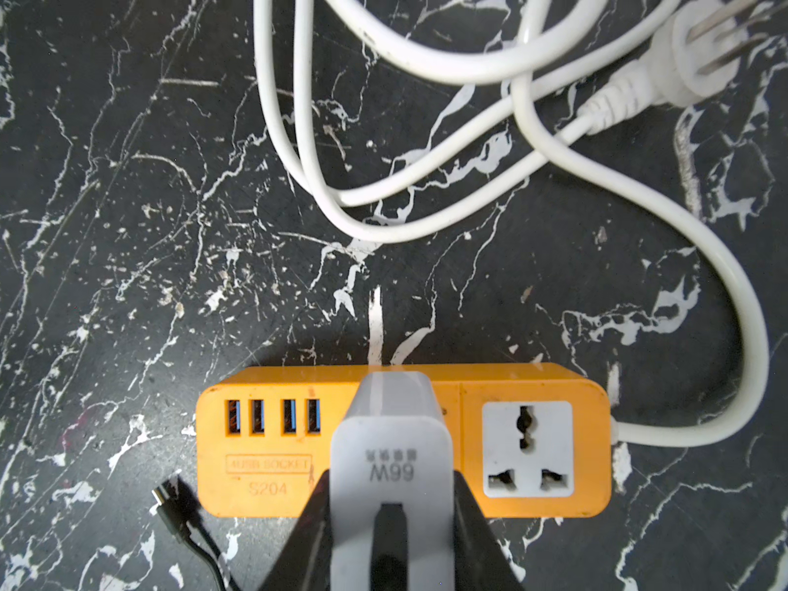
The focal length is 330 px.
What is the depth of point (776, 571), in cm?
15.4
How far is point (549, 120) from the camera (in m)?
0.15
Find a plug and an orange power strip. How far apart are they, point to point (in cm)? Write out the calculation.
Plug: at (687, 66), depth ~ 12.6 cm
Orange power strip: at (270, 415), depth ~ 12.6 cm
Difference across the image ~ 20.2 cm
Depth difference = 12.6 - 12.6 = 0.0 cm
Straight-line distance = sqrt(difference across the image**2 + depth difference**2) = sqrt(20.2**2 + 0.0**2) = 20.2 cm
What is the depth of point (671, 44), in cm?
12.5
